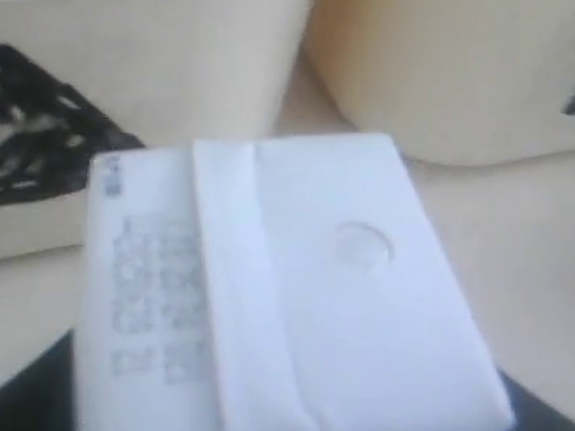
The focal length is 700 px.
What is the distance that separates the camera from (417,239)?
90 mm

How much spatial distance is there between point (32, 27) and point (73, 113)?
26mm

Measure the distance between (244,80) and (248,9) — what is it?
0.023m

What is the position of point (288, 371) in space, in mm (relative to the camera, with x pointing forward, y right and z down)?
(74, 0, 16)

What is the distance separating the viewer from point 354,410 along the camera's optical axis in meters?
0.072

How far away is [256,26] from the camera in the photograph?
160 millimetres

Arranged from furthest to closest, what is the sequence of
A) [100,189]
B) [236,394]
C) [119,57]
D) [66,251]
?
1. [66,251]
2. [119,57]
3. [100,189]
4. [236,394]

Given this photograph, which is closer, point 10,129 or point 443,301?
point 443,301

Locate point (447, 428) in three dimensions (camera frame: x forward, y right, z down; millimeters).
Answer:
(72, 16, 21)

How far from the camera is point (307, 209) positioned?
9.1cm

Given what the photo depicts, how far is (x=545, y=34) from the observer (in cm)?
19.0

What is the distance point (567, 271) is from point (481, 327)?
3.8cm

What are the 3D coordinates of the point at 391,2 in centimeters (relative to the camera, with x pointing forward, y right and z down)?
(20.1, 3.0, -6.1)

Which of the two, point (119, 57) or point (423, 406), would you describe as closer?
point (423, 406)

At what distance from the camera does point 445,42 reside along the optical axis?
19.9cm

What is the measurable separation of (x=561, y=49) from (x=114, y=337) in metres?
0.163

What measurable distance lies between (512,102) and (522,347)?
7.2 cm

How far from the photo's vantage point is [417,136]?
233 mm

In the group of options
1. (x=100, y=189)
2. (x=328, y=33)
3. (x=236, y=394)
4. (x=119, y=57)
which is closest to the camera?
(x=236, y=394)

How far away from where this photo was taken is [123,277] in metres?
0.084

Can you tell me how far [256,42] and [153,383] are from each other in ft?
0.356

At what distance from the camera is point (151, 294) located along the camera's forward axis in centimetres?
8.2

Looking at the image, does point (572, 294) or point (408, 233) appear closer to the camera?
point (408, 233)
